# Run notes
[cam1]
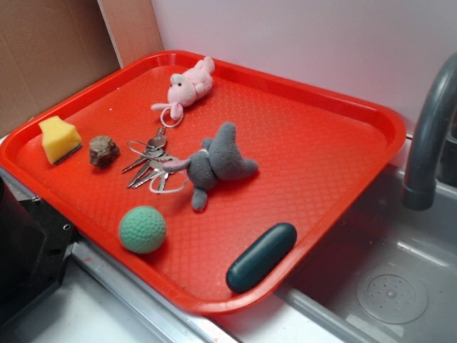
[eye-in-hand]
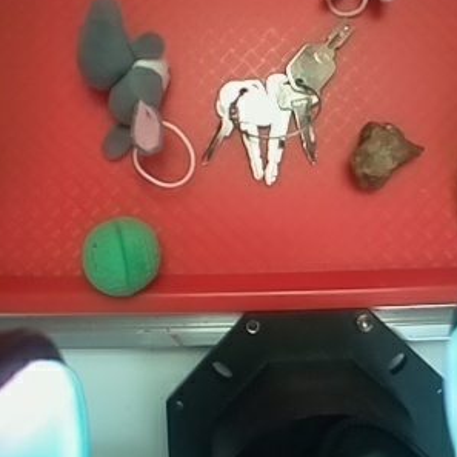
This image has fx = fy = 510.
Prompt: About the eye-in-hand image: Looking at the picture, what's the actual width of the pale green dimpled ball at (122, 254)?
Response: roughly 3.9 centimetres

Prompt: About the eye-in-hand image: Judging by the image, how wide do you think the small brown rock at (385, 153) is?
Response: Probably around 3.2 centimetres.

